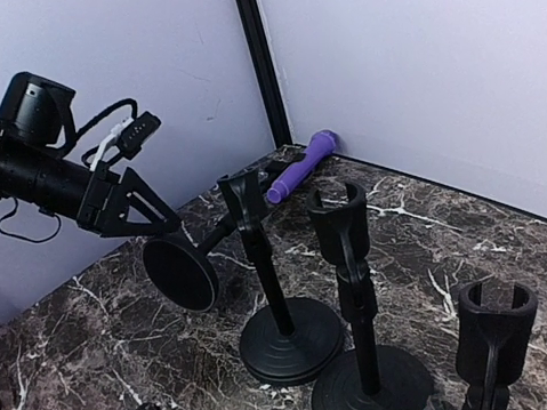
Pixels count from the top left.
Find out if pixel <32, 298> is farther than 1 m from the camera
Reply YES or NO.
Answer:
NO
